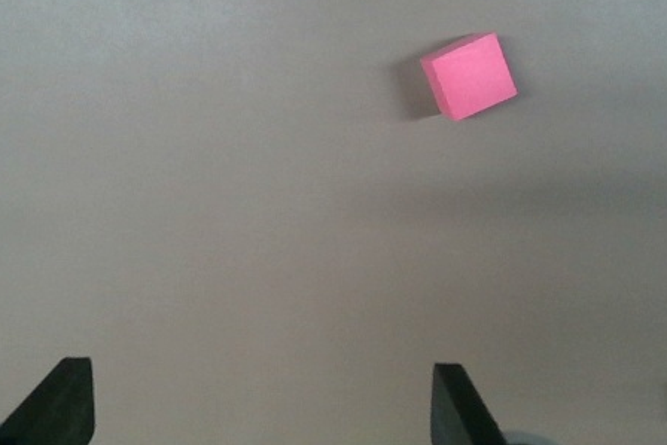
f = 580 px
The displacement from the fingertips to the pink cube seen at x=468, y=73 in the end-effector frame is 15.8 cm right, 12.3 cm up and 35.4 cm forward.
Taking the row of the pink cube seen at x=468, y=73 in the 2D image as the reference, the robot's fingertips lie below it.
